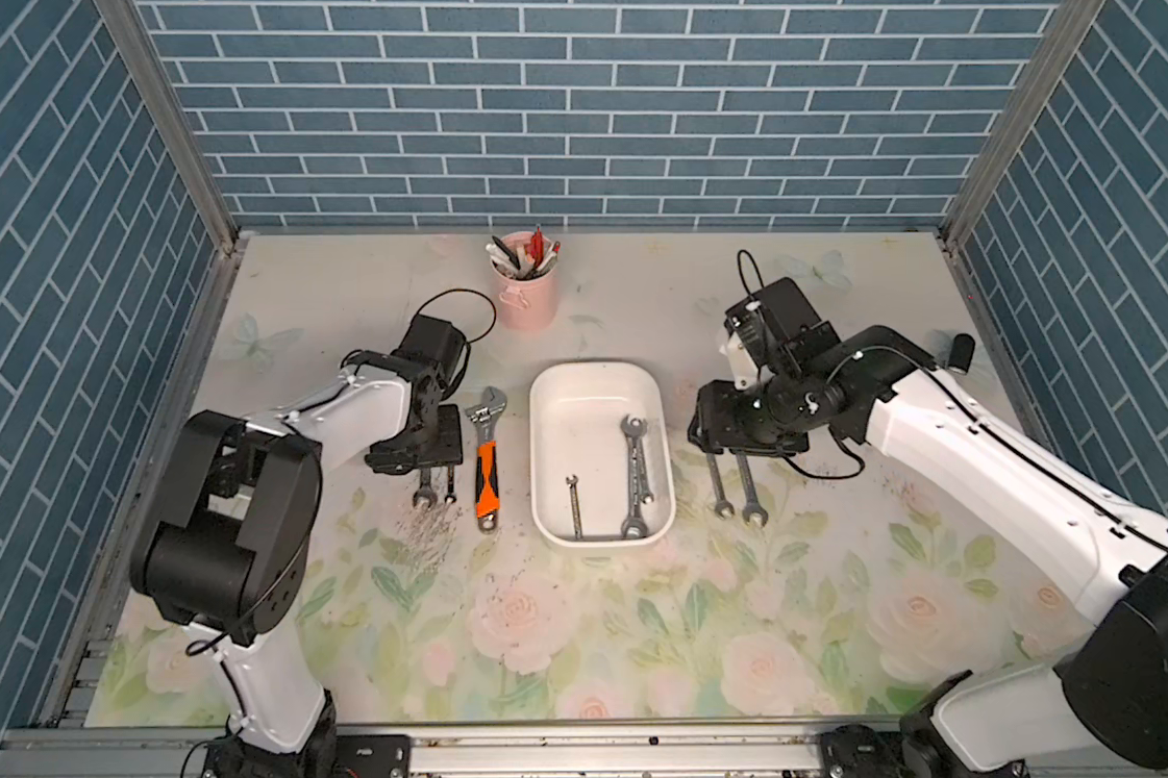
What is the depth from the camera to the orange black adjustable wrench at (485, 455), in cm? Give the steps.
True size ~ 18.6 cm
Edges: (481, 525), (489, 385)
Apparent size = sqrt((489 - 481)**2 + (525 - 385)**2) = 140 px
Focal length ~ 770 px
Distance from the camera = focal length * true size / apparent size = 770 * 18.6 / 140 = 102.3 cm
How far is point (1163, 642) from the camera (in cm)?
40.6
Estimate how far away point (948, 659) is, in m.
0.830
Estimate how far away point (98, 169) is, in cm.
94.1
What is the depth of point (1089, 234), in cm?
96.2
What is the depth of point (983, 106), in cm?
109.7
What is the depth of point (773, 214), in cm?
125.9
